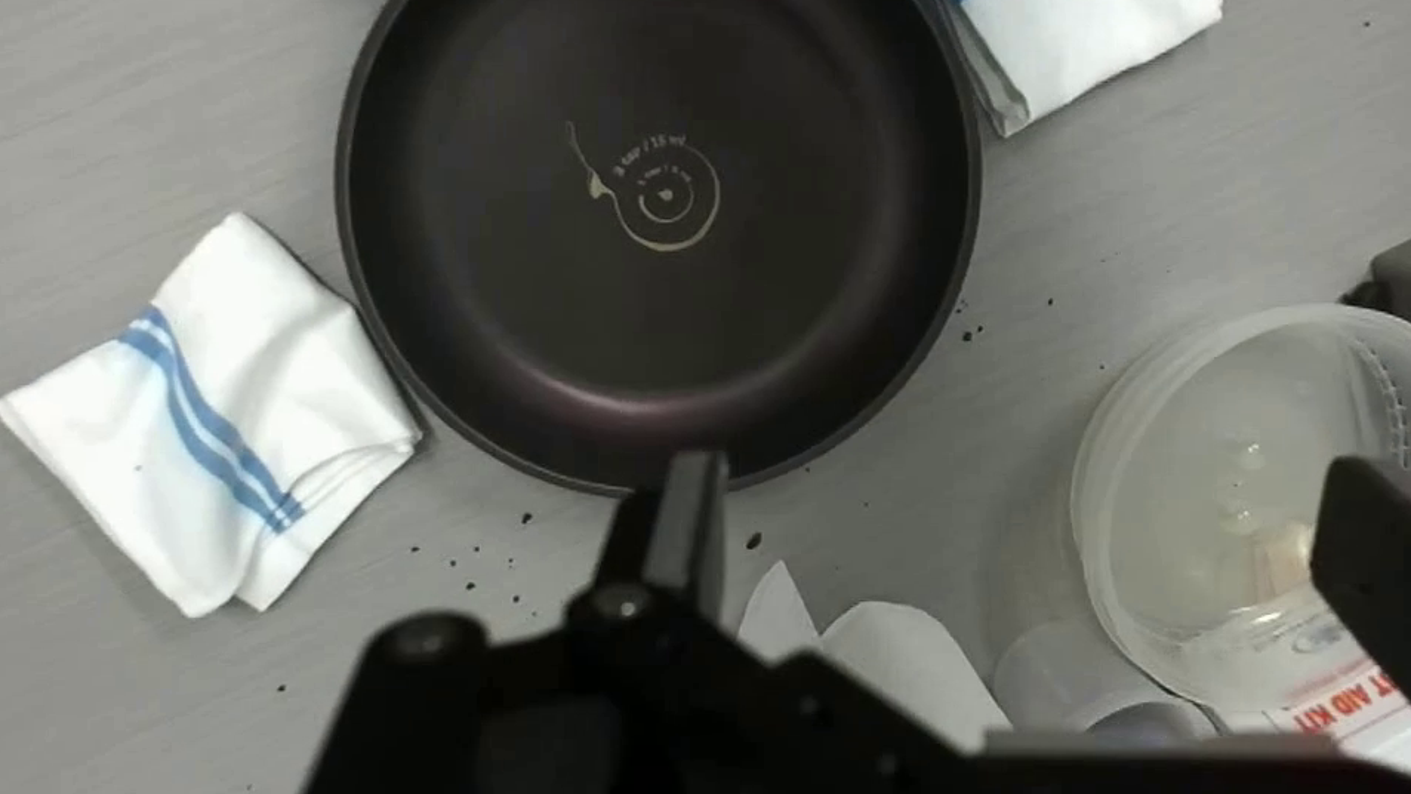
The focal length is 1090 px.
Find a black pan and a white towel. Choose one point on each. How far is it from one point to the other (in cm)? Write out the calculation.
Black pan: pixel (664, 156), depth: about 56.5 cm
White towel: pixel (222, 425), depth: about 54.9 cm
Gap in the image plane: about 26.1 cm
Depth gap = 56.5 - 54.9 = 1.6 cm
Total distance = sqrt(gap in the image plane^2 + depth gap^2) = sqrt(26.1^2 + 1.6^2) = 26.1 cm
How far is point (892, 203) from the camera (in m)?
0.590
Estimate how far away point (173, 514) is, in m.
0.548
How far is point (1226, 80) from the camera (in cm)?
62.7
